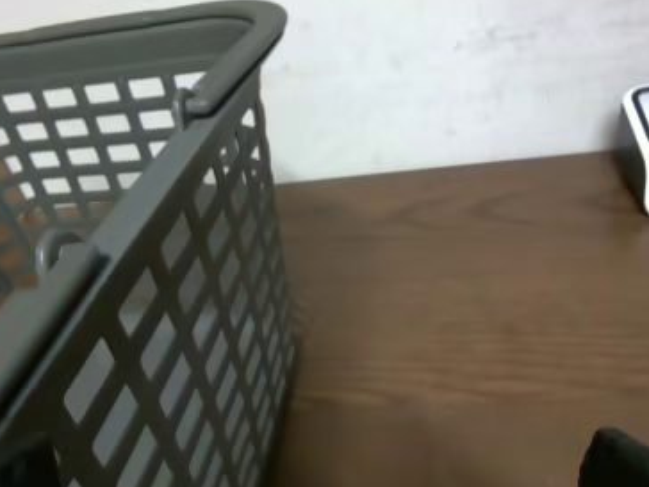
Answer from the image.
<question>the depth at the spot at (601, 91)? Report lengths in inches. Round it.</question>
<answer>approx. 24 inches</answer>
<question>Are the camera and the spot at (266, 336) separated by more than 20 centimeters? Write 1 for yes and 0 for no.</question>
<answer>1</answer>
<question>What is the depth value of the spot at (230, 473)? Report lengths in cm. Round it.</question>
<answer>approx. 31 centimeters</answer>
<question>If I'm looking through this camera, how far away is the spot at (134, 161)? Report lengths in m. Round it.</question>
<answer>approx. 0.43 meters</answer>
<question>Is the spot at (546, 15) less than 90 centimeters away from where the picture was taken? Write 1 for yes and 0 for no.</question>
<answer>1</answer>
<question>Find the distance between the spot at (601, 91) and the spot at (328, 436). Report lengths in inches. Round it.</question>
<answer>approx. 18 inches</answer>
